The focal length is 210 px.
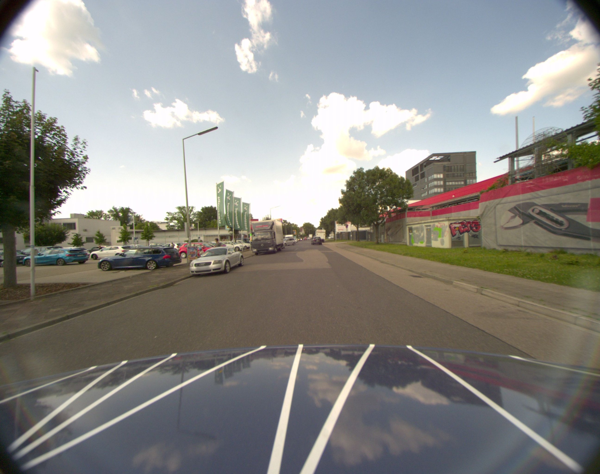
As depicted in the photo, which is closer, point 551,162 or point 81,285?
point 81,285

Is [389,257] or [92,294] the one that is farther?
[389,257]

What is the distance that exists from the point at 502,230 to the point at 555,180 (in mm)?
3747

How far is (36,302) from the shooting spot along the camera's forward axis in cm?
659

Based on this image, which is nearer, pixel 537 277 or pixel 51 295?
pixel 537 277

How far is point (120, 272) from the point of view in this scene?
41.4 feet

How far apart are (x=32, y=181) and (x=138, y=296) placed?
6048 mm

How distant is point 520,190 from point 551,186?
160 centimetres

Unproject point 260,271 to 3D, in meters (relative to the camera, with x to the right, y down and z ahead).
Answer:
(-2.13, 1.67, 11.11)

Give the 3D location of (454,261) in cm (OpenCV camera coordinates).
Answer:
(816, 118, 1122)

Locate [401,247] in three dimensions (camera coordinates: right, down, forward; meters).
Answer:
(11.37, 0.91, 23.77)

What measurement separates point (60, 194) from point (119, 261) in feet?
15.5

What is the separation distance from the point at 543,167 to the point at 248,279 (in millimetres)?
15544

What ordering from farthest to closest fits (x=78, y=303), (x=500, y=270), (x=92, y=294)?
(x=500, y=270), (x=92, y=294), (x=78, y=303)

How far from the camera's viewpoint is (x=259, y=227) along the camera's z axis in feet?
71.8

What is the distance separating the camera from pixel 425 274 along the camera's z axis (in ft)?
31.0

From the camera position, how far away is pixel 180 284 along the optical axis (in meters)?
9.47

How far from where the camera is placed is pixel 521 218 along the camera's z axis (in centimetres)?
1197

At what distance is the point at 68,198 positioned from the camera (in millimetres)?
8992

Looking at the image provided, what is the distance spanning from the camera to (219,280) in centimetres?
942

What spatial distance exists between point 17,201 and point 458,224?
26414 millimetres

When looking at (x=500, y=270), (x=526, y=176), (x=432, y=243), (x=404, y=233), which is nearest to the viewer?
(x=500, y=270)

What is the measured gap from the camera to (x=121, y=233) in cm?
5706
